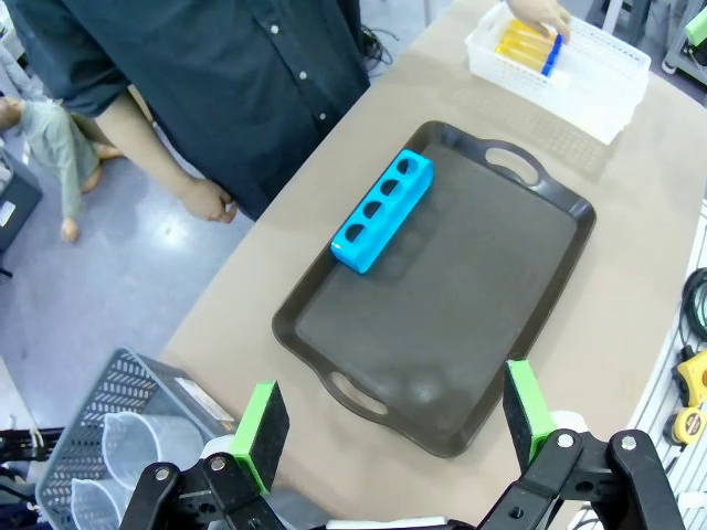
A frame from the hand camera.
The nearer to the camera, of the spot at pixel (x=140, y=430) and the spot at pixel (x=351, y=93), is the spot at pixel (x=140, y=430).
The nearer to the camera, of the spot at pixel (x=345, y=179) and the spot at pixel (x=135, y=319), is the spot at pixel (x=345, y=179).
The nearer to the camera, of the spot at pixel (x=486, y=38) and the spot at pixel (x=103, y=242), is the spot at pixel (x=486, y=38).
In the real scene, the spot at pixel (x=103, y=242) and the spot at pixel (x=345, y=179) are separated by 1.801 m, point to point.
